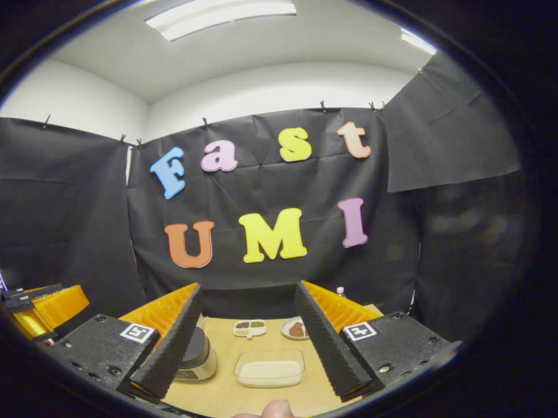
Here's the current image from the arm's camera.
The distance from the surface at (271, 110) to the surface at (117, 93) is 1.9 meters.
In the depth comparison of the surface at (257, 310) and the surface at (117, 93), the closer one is the surface at (257, 310).
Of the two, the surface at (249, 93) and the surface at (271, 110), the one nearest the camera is the surface at (271, 110).
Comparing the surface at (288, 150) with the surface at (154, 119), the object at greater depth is the surface at (154, 119).
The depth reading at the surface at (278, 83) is 1.6 meters.
